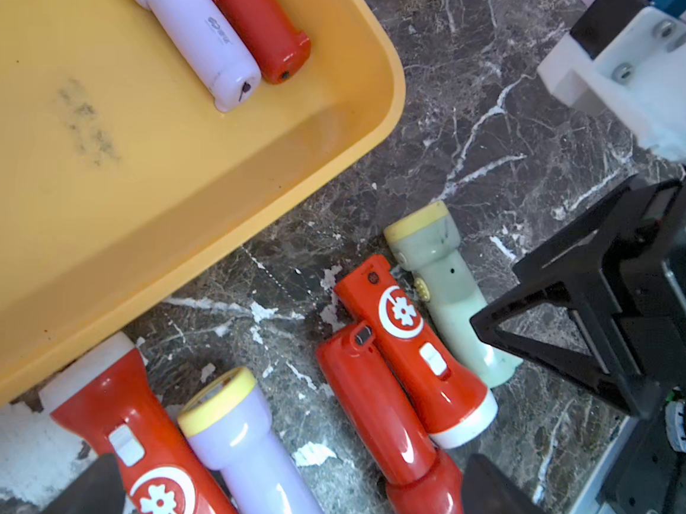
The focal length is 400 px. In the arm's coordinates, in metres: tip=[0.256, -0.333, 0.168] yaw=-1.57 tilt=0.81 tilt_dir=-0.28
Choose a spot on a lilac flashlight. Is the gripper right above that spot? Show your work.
Lilac flashlight: at (226, 418)
Where the gripper would land: (231, 424)
Error right in the picture ≈ -0.003 m
Error up in the picture ≈ 0.003 m
Picture right, in the arm's axes = (cos(yaw), sin(yaw)) = (cos(-1.57), sin(-1.57)) = (0.001, -1.000)
Picture up, in the arm's axes = (-sin(yaw), cos(yaw)) = (1.000, 0.001)
Move = error right · picture right + error up · picture up = -0.003 · (0.001, -1.000) + 0.003 · (1.000, 0.001) = (0.003, 0.003) m
New position = tip + move = (0.256, -0.333) + (0.003, 0.003) = (0.259, -0.330) m
Distance to move = √(0.003² + 0.003²) = 0.004 m
Lined up (within 0.02 m)? 0.004 < 0.02, so yes
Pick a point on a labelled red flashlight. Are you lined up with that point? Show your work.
Labelled red flashlight: at (419, 469)
Where the gripper would land: (231, 424)
Error right in the picture ≈ 0.108 m
Error up in the picture ≈ -0.027 m
Picture right, in the arm's axes = (cos(yaw), sin(yaw)) = (cos(-1.57), sin(-1.57)) = (0.001, -1.000)
Picture up, in the arm's axes = (-sin(yaw), cos(yaw)) = (1.000, 0.001)
Move = error right · picture right + error up · picture up = 0.108 · (0.001, -1.000) + (-0.027) · (1.000, 0.001) = (-0.027, -0.108) m
New position = tip + move = (0.256, -0.333) + (-0.027, -0.108) = (0.229, -0.441) m
Distance to move = √((-0.027)² + (-0.108)²) = 0.111 m
Lined up (within 0.02 m)? 0.111 ≥ 0.02, so no
